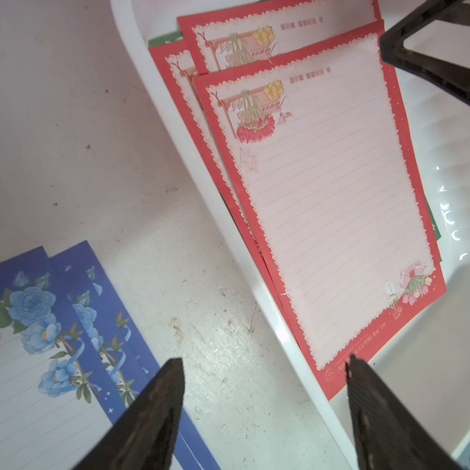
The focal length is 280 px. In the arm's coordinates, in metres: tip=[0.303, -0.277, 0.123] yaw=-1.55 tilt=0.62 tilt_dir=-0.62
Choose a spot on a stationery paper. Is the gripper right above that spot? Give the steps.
Stationery paper: at (307, 117)
Going straight down, the gripper lands at: (203, 297)
Gap right in the image ~ 0.081 m
Gap up in the image ~ 0.127 m
Image right, in the arm's axes = (cos(yaw), sin(yaw)) = (cos(-1.55), sin(-1.55)) = (0.021, -1.000)
Image up, in the arm's axes = (-sin(yaw), cos(yaw)) = (1.000, 0.021)
Move = gap right * image right + gap up * image up = 0.081 * (0.021, -1.000) + 0.127 * (1.000, 0.021) = (0.129, -0.078) m
Target = tip + move = (0.303, -0.277) + (0.129, -0.078) = (0.432, -0.355) m
Length of the move = sqrt(0.129**2 + (-0.078)**2) = 0.151 m
Lined up (within 0.02 m)? 0.151 >= 0.02, so no
